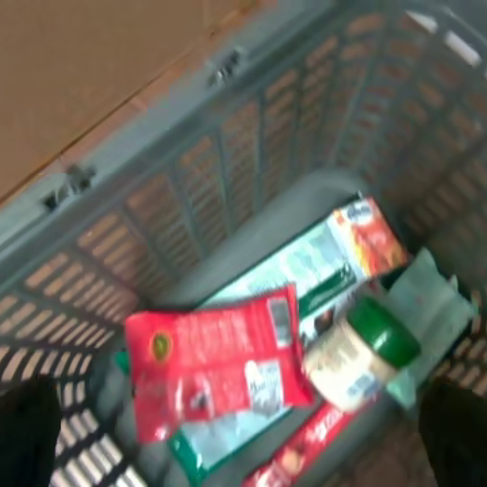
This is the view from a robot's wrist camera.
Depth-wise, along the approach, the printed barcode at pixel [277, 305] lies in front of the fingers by 27.8 centimetres.
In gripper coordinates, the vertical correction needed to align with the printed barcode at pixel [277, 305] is 16.3 centimetres down.
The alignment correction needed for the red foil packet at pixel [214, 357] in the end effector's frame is 2.1 centimetres left and 19.2 centimetres down.
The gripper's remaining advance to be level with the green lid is 22.4 centimetres.
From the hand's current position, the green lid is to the right.
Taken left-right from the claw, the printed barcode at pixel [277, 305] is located 3.8 centimetres right.
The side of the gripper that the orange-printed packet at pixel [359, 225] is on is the right.
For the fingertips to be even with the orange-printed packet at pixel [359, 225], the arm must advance 32.7 centimetres.
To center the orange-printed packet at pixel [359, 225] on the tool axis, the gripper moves 12.0 centimetres right and 10.1 centimetres down.
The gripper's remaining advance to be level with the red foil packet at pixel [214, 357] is 23.8 centimetres.
